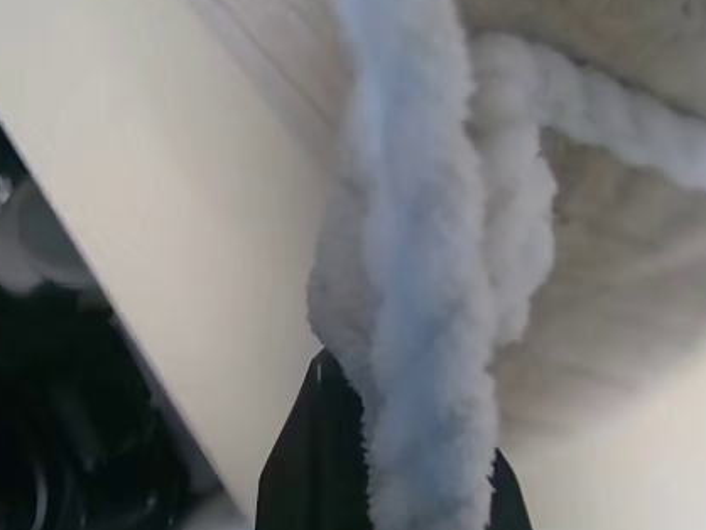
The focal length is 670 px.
Estimate depth: pixel (666, 17). In millimeters, please. No need to be exact.

145 mm

Say the depth of pixel (70, 200). In millimeters, please. No need to be exact.

246 mm

Checking: how far is pixel (120, 282) from my camera right now in millimeters? No need to be exact.

241 mm

Compute the depth of pixel (105, 345) in camera coordinates. In millimeters, please. No need to be exact.

406 mm

Which one is more in the foreground, pixel (198, 118) or pixel (26, 306)?

Pixel (198, 118)

Tell me the distance between pixel (666, 17) and pixel (105, 345). In millimeters, please. No need to be exact.

356 mm

